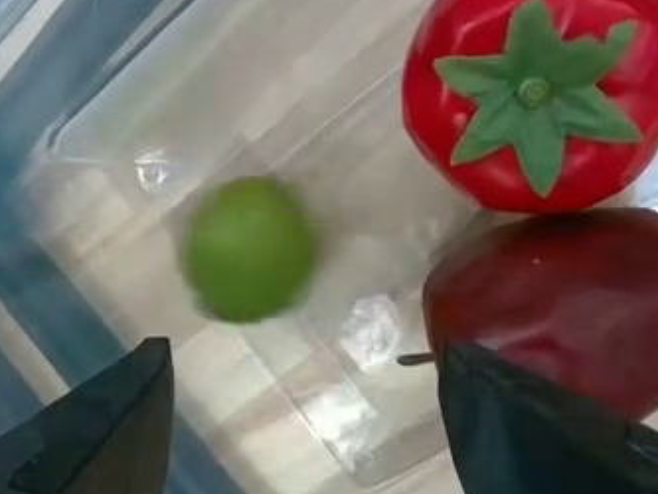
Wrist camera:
<question>Say which is nearer to the lens: point [390, 451] or the red tomato at [542, 78].
A. point [390, 451]
B. the red tomato at [542, 78]</question>
<answer>B</answer>
<question>In terms of distance to the camera, which is greater: the dark red fruit at [577, 303] or the green lime at [249, 247]?
A. the dark red fruit
B. the green lime</question>
<answer>B</answer>
<question>Is point [528, 157] out past 40 cm from the camera?
A. No
B. Yes</question>
<answer>A</answer>
<question>What's the distance from my viewpoint to point [566, 271]?
A. 36.3 cm
B. 17.1 cm</question>
<answer>B</answer>
<question>Would you say point [230, 301] is behind point [224, 471], depth-wise, from the camera's view?
A. Yes
B. No</question>
<answer>B</answer>
<question>How far from the camera would you say point [119, 186] is?
A. 7.8 cm
B. 25.5 cm
C. 14.1 cm</question>
<answer>B</answer>
